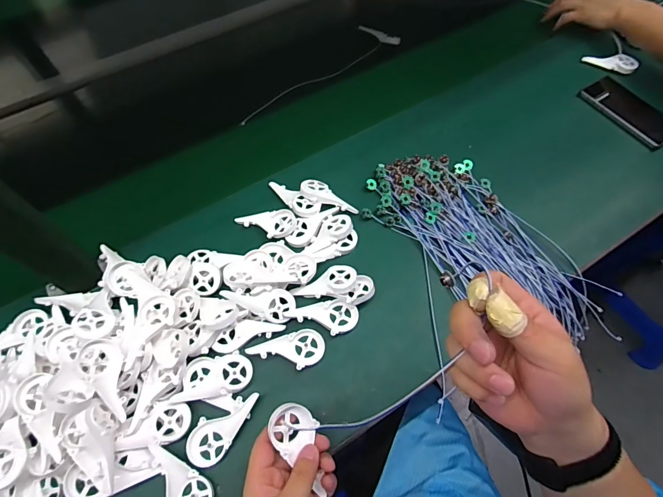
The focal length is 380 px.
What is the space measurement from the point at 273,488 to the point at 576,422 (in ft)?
0.85

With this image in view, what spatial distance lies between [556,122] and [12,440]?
91.3cm

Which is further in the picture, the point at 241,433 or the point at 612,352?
the point at 612,352

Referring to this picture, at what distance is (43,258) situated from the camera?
452 millimetres

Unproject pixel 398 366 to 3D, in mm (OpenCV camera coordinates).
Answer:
(84, 147, 472)

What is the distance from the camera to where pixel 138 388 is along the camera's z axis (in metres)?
0.45

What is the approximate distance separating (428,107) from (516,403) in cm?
57.5

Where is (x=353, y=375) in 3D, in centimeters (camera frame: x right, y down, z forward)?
(2.7, 15.7, 46.9)

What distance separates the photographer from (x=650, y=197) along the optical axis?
1.950ft

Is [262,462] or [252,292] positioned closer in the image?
[262,462]

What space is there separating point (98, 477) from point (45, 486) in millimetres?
84

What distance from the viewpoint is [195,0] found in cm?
120.4

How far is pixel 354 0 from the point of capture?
1.19m

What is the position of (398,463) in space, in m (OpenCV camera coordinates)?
(0.102, 0.329, 0.580)

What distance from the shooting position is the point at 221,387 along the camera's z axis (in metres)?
0.44

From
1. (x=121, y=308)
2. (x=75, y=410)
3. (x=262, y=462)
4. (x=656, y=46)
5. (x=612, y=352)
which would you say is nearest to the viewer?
(x=262, y=462)

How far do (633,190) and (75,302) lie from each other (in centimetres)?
84.4

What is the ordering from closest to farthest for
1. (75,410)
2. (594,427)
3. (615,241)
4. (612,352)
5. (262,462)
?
(594,427)
(262,462)
(75,410)
(615,241)
(612,352)

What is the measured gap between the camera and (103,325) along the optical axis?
0.46 m

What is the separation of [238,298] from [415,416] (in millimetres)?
362

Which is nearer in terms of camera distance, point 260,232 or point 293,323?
point 293,323

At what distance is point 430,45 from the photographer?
2.659 ft

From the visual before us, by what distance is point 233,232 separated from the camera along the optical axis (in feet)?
1.86
